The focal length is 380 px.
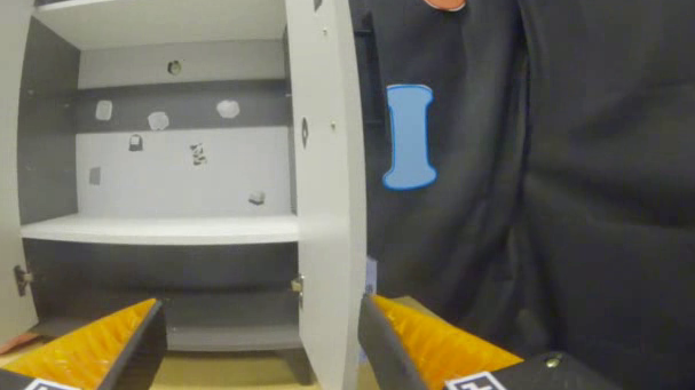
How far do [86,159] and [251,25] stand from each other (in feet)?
1.460

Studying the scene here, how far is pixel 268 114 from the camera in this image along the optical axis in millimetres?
703

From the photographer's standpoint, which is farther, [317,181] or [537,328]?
[537,328]

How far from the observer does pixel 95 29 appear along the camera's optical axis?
0.473m

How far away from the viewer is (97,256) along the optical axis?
2.067 feet

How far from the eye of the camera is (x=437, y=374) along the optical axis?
4.23 inches

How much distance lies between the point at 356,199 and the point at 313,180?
12.3 centimetres

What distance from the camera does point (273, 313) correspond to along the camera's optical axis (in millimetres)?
652

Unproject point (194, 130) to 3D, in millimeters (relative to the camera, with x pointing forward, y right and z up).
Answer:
(654, -295, 139)

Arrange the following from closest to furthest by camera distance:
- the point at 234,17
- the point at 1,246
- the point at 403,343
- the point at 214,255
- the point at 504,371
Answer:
the point at 504,371 → the point at 403,343 → the point at 1,246 → the point at 234,17 → the point at 214,255

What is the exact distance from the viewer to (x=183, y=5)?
1.527ft

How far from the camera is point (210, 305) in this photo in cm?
66.6

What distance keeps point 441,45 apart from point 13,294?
1.074 metres

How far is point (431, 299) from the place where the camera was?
96.1cm

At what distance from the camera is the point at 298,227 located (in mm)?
552

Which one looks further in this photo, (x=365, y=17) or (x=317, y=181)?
(x=365, y=17)

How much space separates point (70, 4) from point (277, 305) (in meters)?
0.725

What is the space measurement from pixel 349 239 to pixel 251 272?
1.780 ft

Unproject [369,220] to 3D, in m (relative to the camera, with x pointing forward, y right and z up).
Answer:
(0.868, 0.053, -0.068)

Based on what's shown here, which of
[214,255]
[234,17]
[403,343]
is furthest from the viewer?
[214,255]

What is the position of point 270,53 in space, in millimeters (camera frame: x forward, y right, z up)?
(688, -148, 330)

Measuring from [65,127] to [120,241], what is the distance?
31.6 centimetres

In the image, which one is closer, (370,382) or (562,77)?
(370,382)
